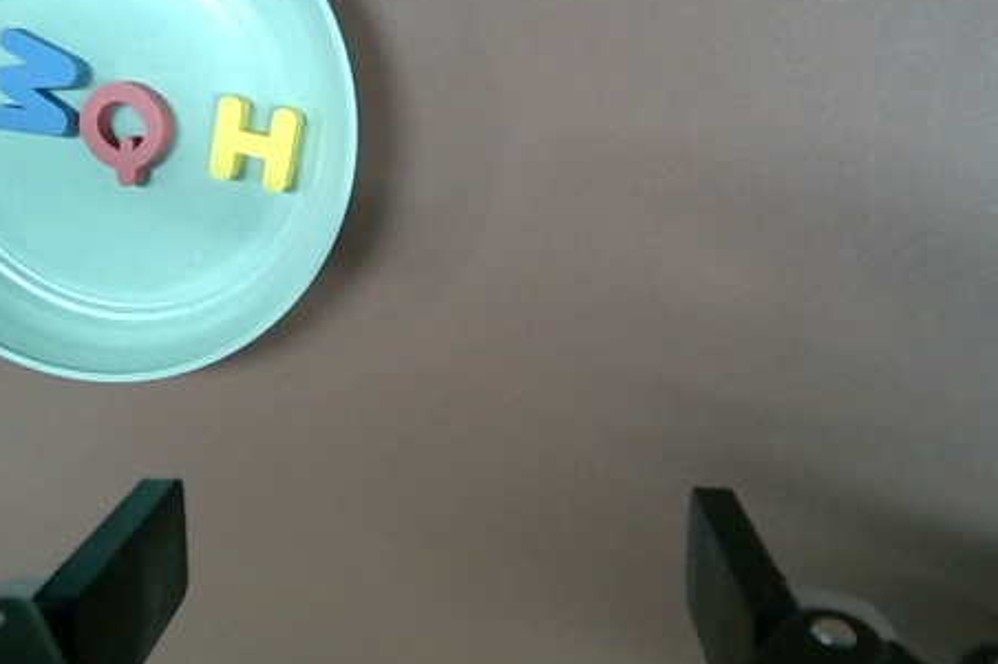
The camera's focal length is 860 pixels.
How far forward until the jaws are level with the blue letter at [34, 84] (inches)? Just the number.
6
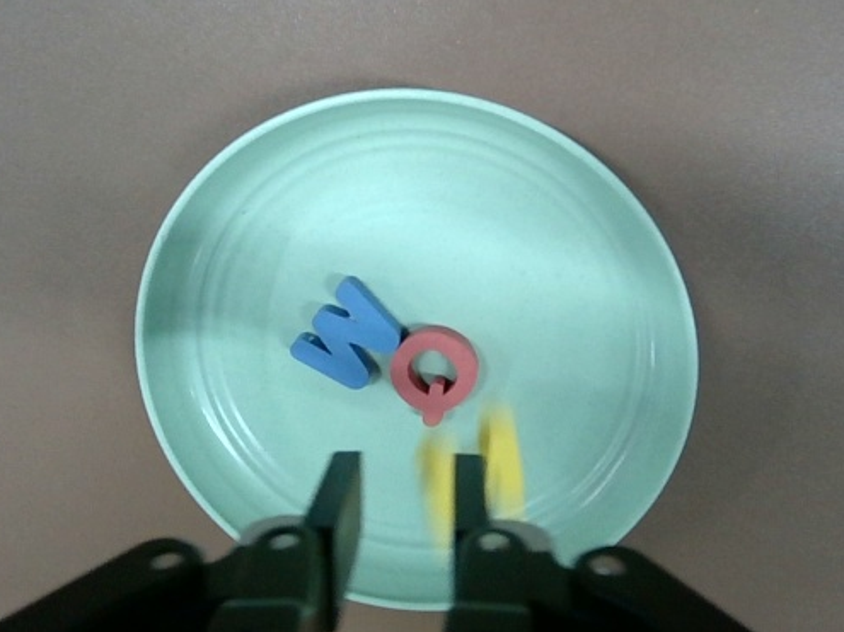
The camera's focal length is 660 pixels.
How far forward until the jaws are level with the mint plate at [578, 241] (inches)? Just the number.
3
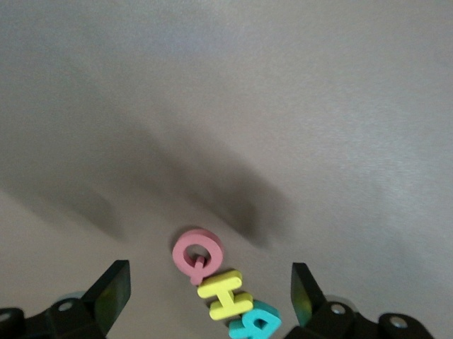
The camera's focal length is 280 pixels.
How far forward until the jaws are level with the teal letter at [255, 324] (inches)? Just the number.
1
